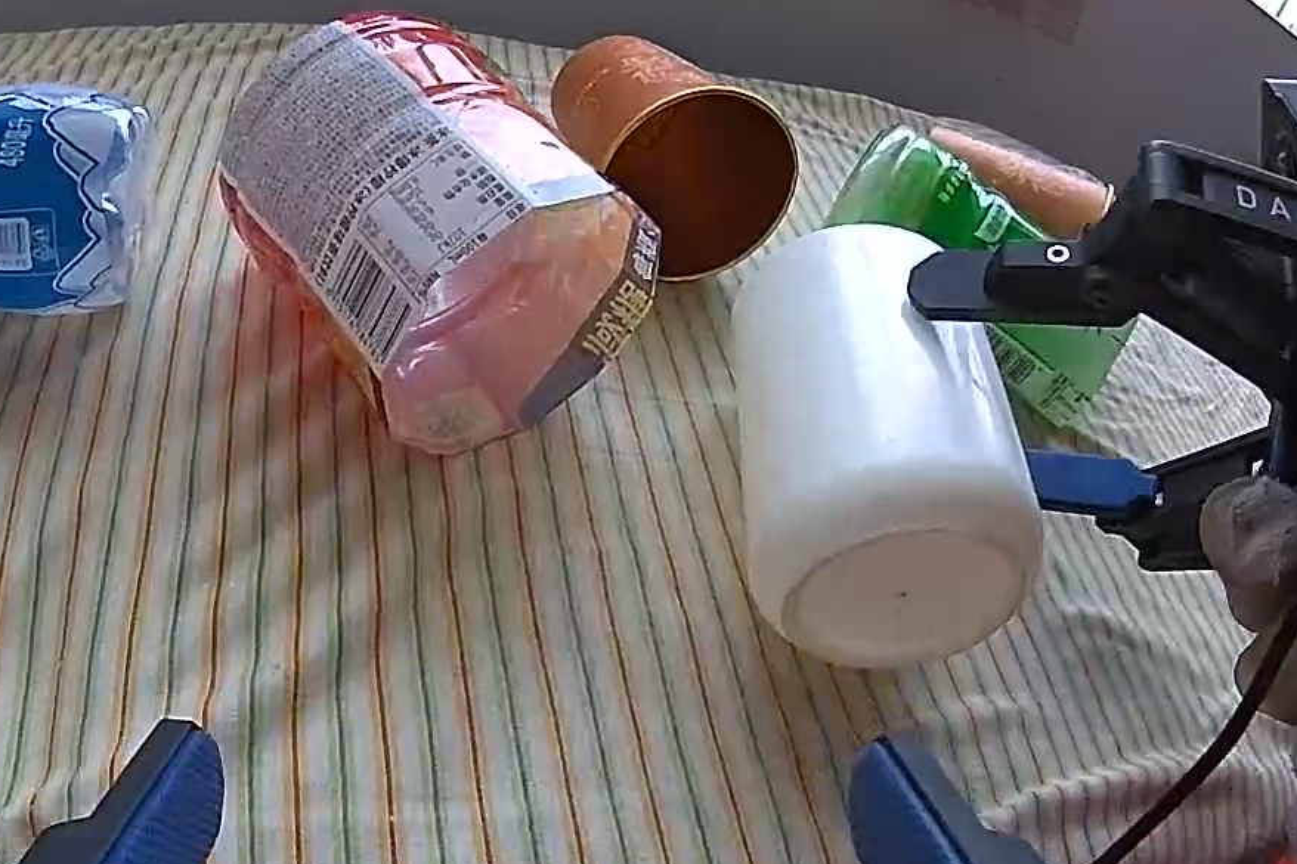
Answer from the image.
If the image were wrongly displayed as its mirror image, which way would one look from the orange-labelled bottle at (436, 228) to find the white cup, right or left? left
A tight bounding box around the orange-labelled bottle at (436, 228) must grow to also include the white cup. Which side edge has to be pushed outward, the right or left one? right
